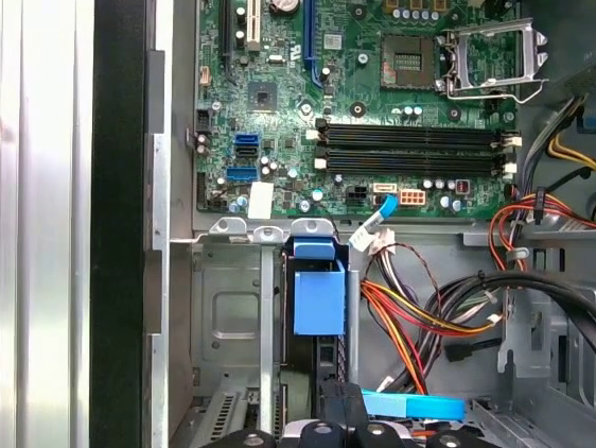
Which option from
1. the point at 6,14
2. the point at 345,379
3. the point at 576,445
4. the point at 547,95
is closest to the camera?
the point at 345,379

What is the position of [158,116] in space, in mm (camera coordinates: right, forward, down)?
(-53, 162, -41)

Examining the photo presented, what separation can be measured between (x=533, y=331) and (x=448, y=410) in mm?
138

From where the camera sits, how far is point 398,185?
31.3 centimetres

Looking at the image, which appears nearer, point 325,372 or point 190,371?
point 325,372

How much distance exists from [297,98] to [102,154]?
0.188 m

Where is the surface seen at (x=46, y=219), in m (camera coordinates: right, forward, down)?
(-0.192, 0.325, -0.003)

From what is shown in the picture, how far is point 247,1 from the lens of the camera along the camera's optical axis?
306 millimetres

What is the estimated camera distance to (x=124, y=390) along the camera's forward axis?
0.151 m

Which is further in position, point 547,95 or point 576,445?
point 547,95

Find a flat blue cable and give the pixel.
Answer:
(414, 408)

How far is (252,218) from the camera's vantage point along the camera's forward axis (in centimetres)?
24.9

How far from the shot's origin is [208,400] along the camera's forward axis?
31.4 cm

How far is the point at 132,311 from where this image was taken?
6.02 inches

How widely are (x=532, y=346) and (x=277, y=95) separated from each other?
0.826 ft

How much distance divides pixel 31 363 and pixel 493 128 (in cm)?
39.7

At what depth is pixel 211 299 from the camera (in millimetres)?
321

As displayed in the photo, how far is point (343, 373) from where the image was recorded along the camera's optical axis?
0.583 feet
